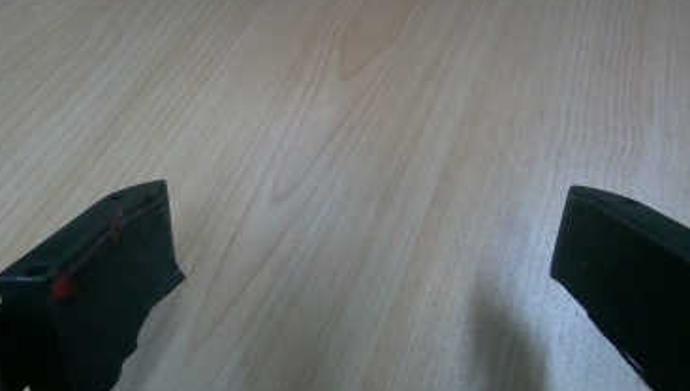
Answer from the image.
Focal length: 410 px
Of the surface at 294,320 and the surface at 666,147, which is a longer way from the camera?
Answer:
surface at 666,147
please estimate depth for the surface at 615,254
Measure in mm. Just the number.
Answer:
77
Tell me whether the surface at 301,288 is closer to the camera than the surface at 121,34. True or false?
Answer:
true
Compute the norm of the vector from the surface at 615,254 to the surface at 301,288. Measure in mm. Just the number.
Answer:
77
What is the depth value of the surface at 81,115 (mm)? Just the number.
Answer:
161
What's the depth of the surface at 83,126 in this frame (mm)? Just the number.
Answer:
158
